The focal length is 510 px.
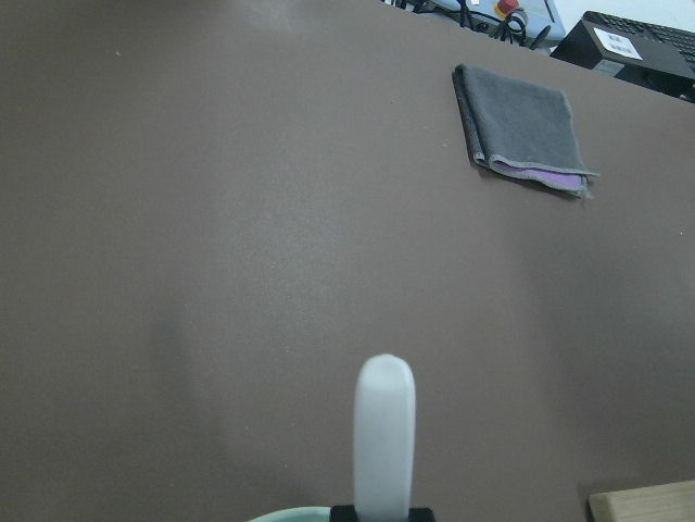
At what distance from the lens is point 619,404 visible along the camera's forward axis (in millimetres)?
352

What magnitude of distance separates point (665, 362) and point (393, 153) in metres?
0.27

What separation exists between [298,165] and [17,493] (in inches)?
9.30

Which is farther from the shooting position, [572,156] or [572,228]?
[572,156]

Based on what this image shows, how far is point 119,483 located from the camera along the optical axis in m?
0.22

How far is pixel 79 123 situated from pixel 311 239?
0.500 ft

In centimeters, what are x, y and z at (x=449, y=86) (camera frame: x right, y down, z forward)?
(9.2, -16.2, 46.3)

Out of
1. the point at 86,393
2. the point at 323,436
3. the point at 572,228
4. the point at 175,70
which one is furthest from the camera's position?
the point at 572,228

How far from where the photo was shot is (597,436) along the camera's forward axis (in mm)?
331

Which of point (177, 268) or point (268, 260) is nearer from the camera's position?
point (177, 268)

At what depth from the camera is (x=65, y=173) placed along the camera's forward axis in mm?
279

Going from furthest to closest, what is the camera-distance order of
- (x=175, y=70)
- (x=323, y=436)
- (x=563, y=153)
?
(x=563, y=153)
(x=175, y=70)
(x=323, y=436)

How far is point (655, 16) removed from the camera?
1071 millimetres

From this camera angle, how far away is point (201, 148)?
322mm

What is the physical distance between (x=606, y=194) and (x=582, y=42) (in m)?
0.39

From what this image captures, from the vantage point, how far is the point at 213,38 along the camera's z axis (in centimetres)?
37.5

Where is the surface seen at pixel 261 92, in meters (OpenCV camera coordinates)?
(-0.063, -0.124, 0.367)

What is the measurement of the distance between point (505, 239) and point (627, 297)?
118 mm

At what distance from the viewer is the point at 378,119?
402 mm

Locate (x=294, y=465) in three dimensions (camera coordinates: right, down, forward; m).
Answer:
(-0.026, 0.100, 0.250)

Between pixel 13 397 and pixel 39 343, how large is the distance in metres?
0.03

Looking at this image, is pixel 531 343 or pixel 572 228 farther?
pixel 572 228

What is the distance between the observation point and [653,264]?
1.470ft
